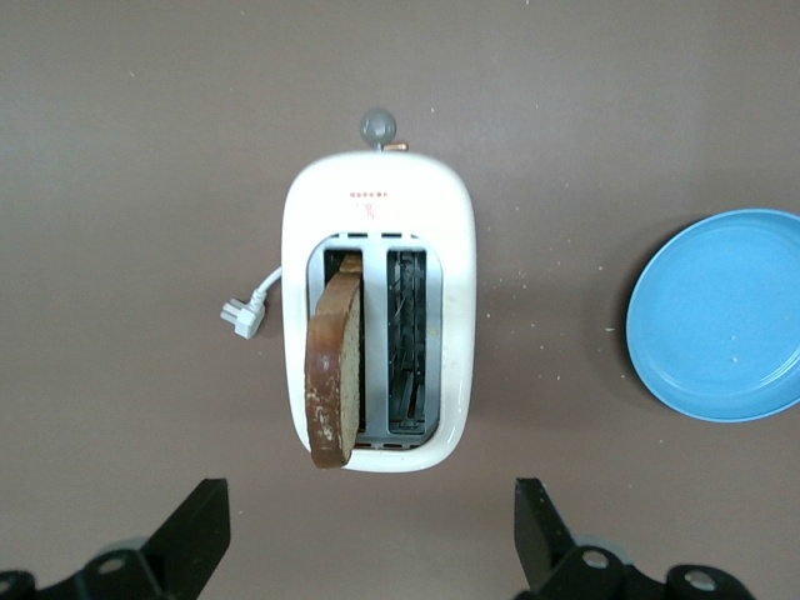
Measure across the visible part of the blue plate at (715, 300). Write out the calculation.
Physical size ≈ 19.3 cm
Opposite edges: (713, 216), (713, 420)
Size in the image = 420 - 216 = 204 px
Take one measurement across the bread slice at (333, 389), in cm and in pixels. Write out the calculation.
Physical size ≈ 11.5 cm
Opposite edges: (333, 276), (333, 466)
Size in the image = 466 - 276 = 190 px
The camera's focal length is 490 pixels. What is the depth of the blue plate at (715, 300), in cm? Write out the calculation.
Depth = focal length * physical size / size in the image = 490 * 19.3 / 204 = 46.4 cm
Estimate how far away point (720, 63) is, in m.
0.413
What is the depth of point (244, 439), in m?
0.528
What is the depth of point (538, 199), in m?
0.450
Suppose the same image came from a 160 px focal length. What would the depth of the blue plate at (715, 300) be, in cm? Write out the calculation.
Depth = focal length * physical size / size in the image = 160 * 19.3 / 204 = 15.1 cm
